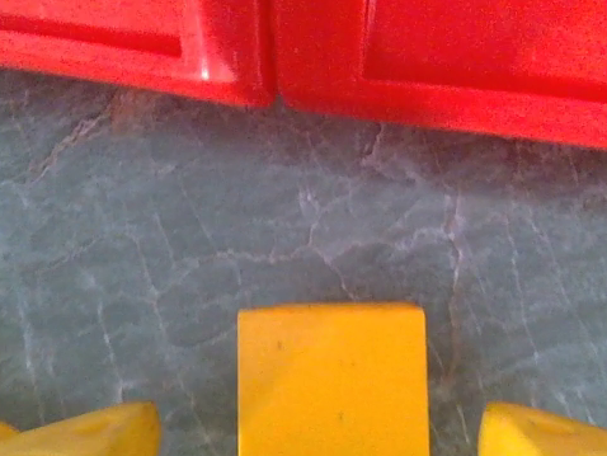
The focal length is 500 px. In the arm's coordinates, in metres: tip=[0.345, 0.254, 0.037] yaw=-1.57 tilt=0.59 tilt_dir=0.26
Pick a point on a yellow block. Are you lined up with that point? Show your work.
Yellow block: pixel (333, 415)
Where the gripper would land: (320, 426)
Gap right in the picture ≈ 0.004 m
Gap up in the picture ≈ 0.005 m
Picture right, in the arm's axes = (cos(yaw), sin(yaw)) = (cos(-1.57), sin(-1.57)) = (0.001, -1.000)
Picture up, in the arm's axes = (-sin(yaw), cos(yaw)) = (1.000, 0.001)
Move = gap right × picture right + gap up × picture up = 0.004 × (0.001, -1.000) + 0.005 × (1.000, 0.001) = (0.005, -0.004) m
New position = tip + move = (0.345, 0.254) + (0.005, -0.004) = (0.350, 0.250) m
Length of the move = √(0.005² + (-0.004)²) = 0.006 m
Lined up (within 0.02 m)? 0.006 < 0.02, so yes
